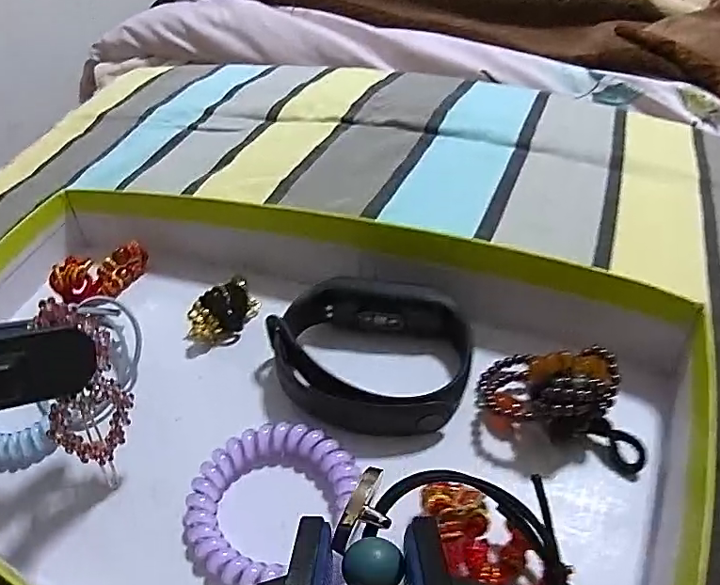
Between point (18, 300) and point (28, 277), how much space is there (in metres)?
0.01

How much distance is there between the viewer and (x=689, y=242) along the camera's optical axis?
0.24 metres

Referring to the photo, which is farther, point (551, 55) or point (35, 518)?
point (551, 55)

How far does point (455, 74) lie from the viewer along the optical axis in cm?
51.6

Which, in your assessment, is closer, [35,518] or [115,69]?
[35,518]

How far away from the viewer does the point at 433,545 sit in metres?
0.10

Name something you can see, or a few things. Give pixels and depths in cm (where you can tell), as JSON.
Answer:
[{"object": "gold-black clip", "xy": [220, 311], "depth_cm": 20.3}, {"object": "pink beaded hair clip", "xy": [98, 408], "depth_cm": 15.8}, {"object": "purple coil tie", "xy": [264, 502]}, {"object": "black wristband", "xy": [376, 362], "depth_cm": 19.3}, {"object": "dark beaded bracelet", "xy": [549, 385]}]

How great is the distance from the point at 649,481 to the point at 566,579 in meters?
0.04

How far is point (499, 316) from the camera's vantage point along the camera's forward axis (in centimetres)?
19.4

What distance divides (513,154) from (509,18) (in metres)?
0.45

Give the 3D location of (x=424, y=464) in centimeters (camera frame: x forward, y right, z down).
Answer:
(16.2, 1.9, 4.9)

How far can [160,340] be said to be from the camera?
210 mm

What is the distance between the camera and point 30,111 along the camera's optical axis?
3.880 feet

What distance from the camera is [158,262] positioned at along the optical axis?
24.6 centimetres

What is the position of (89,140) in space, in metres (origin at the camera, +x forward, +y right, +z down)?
(0.376, -0.191, -0.116)

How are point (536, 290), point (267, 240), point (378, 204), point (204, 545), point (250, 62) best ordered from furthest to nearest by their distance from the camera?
point (250, 62)
point (378, 204)
point (267, 240)
point (536, 290)
point (204, 545)

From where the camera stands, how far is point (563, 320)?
184 millimetres

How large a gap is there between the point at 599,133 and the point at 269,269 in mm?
212
